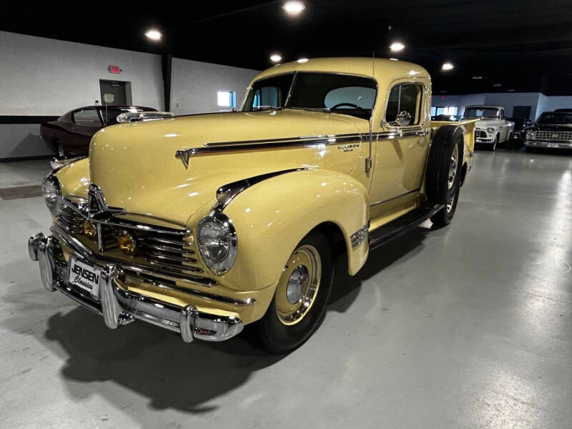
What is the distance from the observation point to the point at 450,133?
3.92 metres

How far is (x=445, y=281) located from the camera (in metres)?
3.30

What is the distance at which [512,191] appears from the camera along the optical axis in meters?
7.03

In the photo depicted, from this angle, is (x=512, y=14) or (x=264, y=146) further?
(x=512, y=14)

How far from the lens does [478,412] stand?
1.84 metres

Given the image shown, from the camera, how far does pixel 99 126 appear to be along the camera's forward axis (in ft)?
29.6

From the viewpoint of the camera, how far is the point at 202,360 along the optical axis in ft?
7.27

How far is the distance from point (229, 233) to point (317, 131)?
50.2 inches

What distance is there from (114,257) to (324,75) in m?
2.30

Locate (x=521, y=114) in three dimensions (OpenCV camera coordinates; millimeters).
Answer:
(15961, -6757, 26766)

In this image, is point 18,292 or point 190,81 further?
point 190,81

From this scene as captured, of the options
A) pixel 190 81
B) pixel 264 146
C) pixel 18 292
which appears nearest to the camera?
pixel 264 146

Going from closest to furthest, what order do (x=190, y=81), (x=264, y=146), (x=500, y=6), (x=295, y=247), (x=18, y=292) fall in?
(x=295, y=247)
(x=264, y=146)
(x=18, y=292)
(x=500, y=6)
(x=190, y=81)

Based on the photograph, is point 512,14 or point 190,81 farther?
point 190,81

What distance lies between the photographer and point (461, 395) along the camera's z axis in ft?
6.41

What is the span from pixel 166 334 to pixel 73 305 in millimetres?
846

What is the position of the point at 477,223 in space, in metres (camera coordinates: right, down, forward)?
(2.43, 0.11, 5.01)

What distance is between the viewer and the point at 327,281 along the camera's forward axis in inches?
96.2

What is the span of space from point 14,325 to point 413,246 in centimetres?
351

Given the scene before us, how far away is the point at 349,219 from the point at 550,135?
14.1 meters

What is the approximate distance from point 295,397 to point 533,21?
12308 millimetres

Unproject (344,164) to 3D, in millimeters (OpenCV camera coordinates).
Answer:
(429, -361, 2871)

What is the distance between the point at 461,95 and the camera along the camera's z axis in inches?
1155
